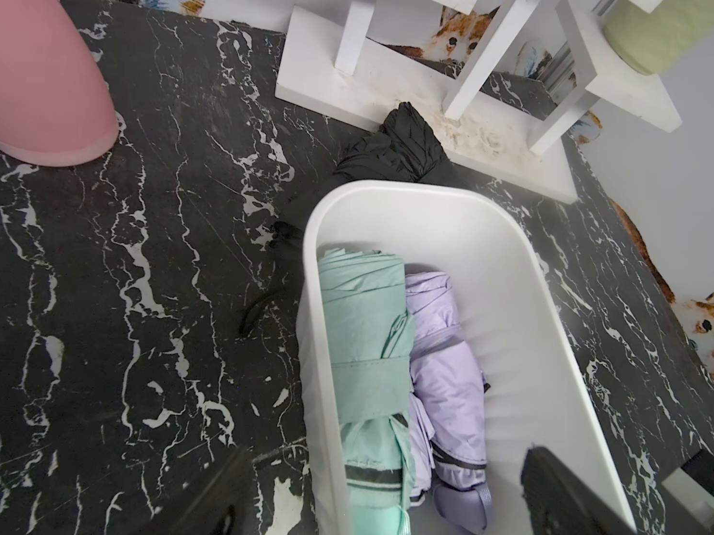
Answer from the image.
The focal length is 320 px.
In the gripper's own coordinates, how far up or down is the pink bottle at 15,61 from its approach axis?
up by 11.1 cm

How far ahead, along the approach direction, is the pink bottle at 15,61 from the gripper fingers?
16.4 cm

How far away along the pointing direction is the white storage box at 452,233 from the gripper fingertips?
17.5 cm

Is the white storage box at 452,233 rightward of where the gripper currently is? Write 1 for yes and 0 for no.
1

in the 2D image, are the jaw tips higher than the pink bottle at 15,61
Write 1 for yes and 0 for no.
0

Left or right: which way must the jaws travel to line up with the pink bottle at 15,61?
left

